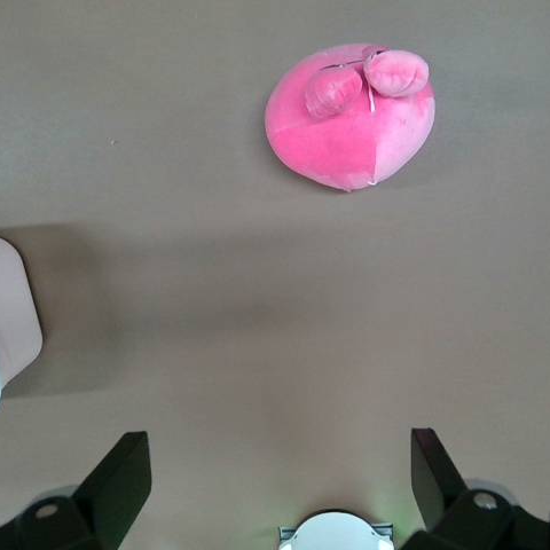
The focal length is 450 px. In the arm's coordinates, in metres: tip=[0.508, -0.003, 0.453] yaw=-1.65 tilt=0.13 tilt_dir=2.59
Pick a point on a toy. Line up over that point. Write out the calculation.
Toy: at (348, 117)
Where the gripper would land: (318, 243)
Error right in the image ≈ 0.035 m
Error up in the image ≈ 0.145 m
Image right, in the arm's axes = (cos(yaw), sin(yaw)) = (cos(-1.65), sin(-1.65)) = (-0.079, -0.997)
Image up, in the arm's axes = (-sin(yaw), cos(yaw)) = (0.997, -0.079)
Move = error right × image right + error up × image up = 0.035 × (-0.079, -0.997) + 0.145 × (0.997, -0.079) = (0.142, -0.046) m
Target = tip + move = (0.508, -0.003) + (0.142, -0.046) = (0.650, -0.049) m
Distance to move = √(0.142² + (-0.046)²) = 0.149 m
Lined up to begin with (within 0.02 m)? 0.149 ≥ 0.02, so no
